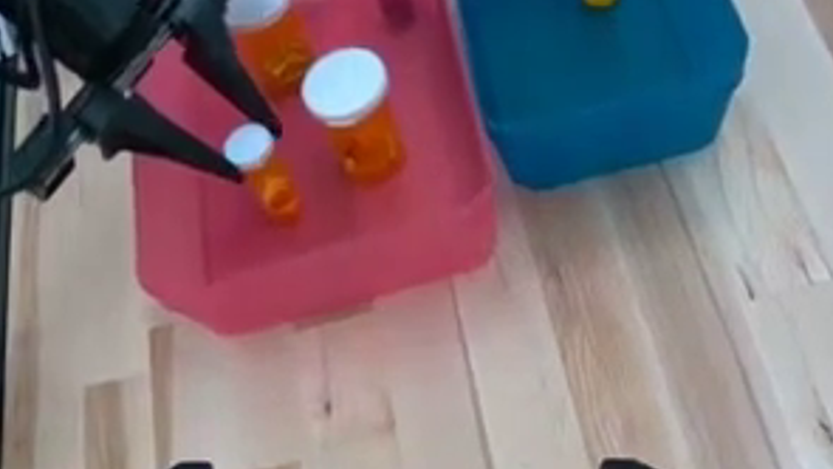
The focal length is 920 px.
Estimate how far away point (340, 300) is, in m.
0.498
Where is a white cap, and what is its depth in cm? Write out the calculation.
Position in the image: (345, 80)
Edges: (303, 87), (385, 87)
Span in pixels = 385 - 303 = 82 px
Physical span ≈ 4.5 cm
Distance from the camera = focal length * physical span / span in pixels = 920 * 4.5 / 82 = 50.5 cm
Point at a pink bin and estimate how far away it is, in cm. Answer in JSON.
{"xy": [201, 218], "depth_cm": 56.1}
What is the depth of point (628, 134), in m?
0.453
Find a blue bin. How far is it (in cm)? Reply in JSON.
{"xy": [673, 38], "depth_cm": 51.5}
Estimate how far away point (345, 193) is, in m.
0.541
